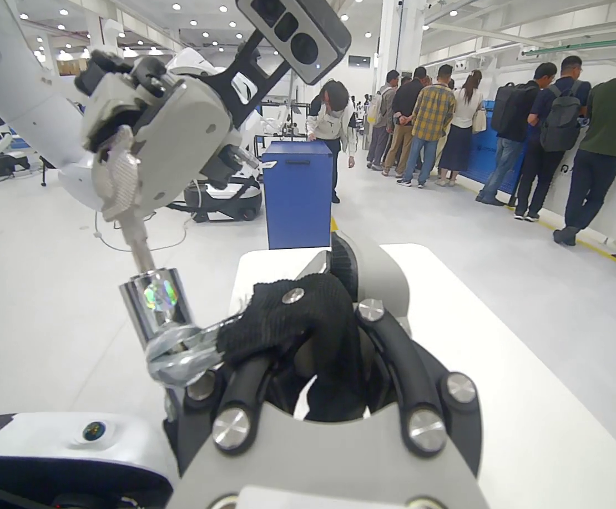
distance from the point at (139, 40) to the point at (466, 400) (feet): 25.0
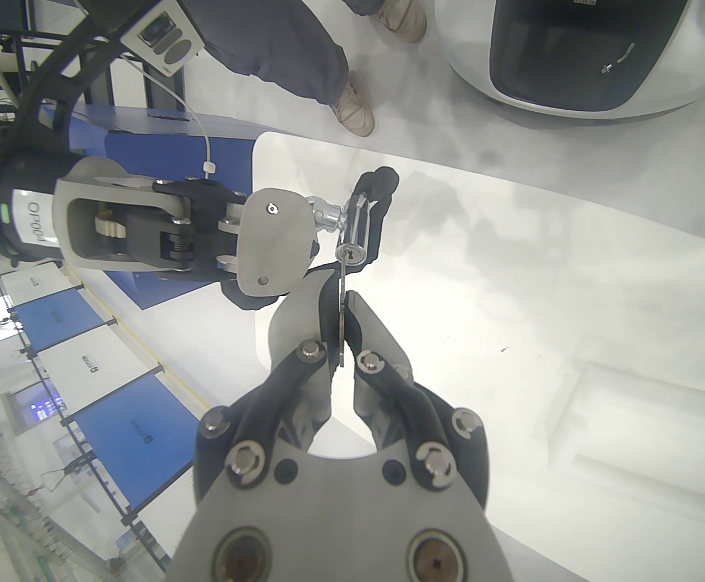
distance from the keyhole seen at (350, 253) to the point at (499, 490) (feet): 1.9
